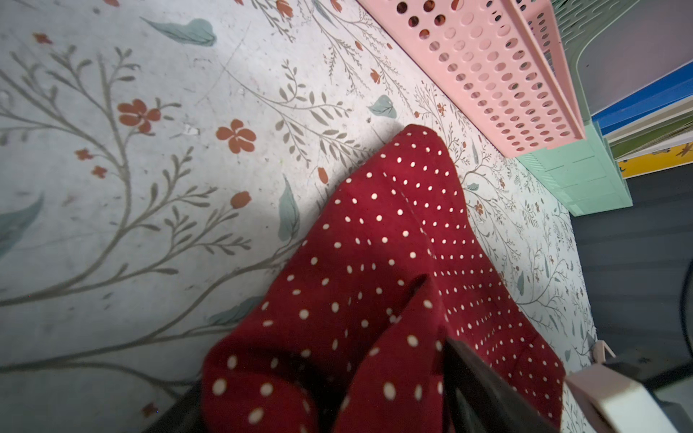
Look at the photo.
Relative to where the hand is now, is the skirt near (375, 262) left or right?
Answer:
right
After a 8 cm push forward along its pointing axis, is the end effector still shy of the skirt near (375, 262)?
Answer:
no
